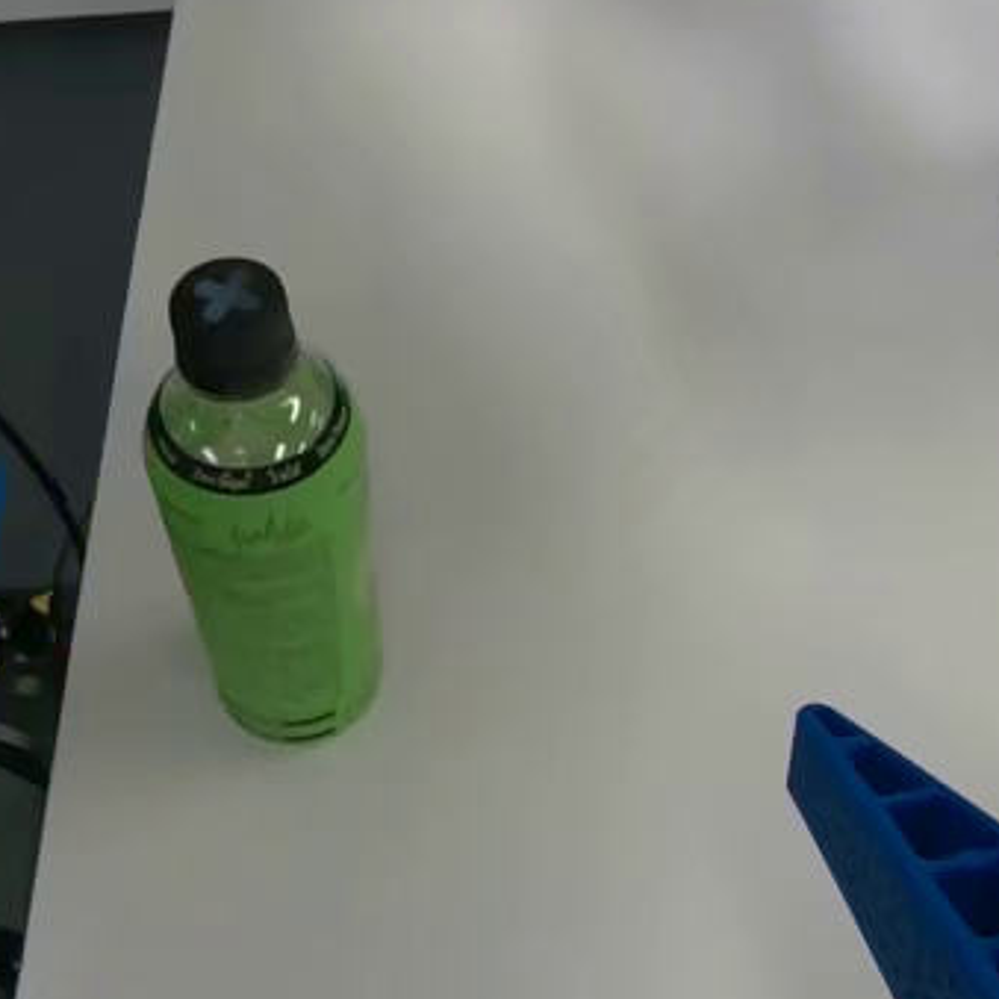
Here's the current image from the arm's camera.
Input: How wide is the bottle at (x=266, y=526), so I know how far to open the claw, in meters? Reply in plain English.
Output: The true width of the bottle at (x=266, y=526) is 0.060 meters.
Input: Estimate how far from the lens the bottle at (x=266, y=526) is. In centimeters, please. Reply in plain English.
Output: The distance from the camera to the bottle at (x=266, y=526) is 31.3 centimeters.
